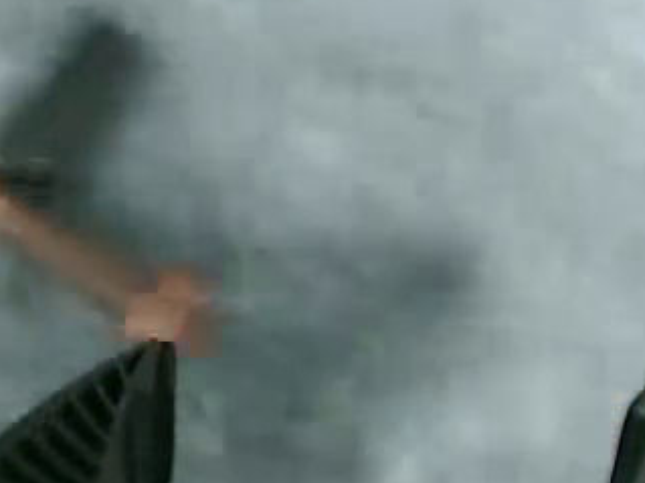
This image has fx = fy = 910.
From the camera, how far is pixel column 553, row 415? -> Looks like 173 millimeters.
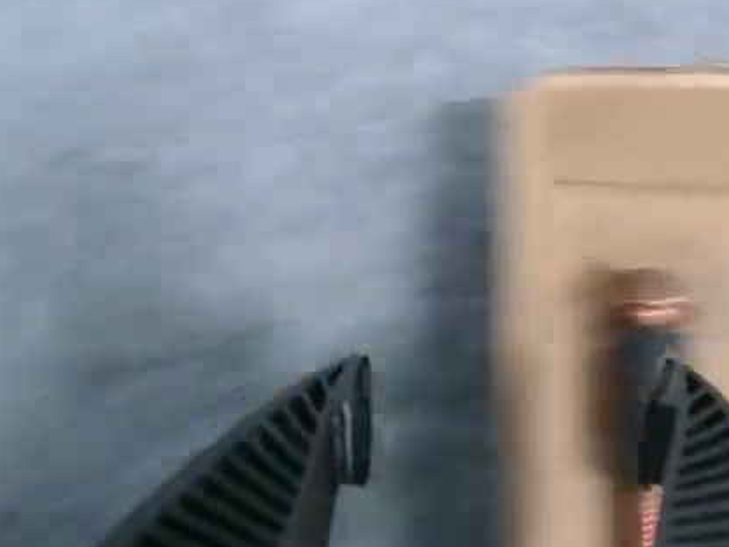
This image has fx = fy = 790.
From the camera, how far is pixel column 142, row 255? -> Looks like 213 millimeters.
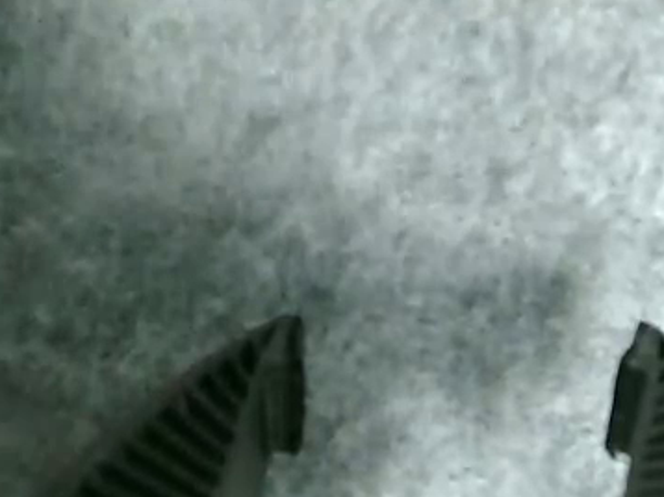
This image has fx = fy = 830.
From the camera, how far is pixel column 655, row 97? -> Looks like 131 millimeters.
